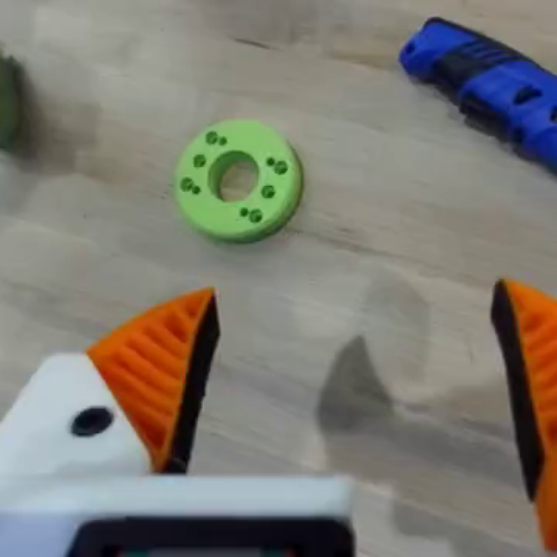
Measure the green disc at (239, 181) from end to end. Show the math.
Real span ≈ 9.2 cm
Edge pixels: (175, 181), (300, 181)
Span in the image = 300 − 175 = 125 px
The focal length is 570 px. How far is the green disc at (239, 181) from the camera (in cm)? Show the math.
Distance = focal length × real span ÷ span in the image = 570 × 9.2 ÷ 125 = 42.0 cm
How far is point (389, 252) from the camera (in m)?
0.395
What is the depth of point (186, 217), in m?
0.423
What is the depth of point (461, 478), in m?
0.360
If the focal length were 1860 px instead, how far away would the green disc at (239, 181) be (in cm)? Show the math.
Distance = focal length × real span ÷ span in the image = 1860 × 9.2 ÷ 125 = 136.9 cm
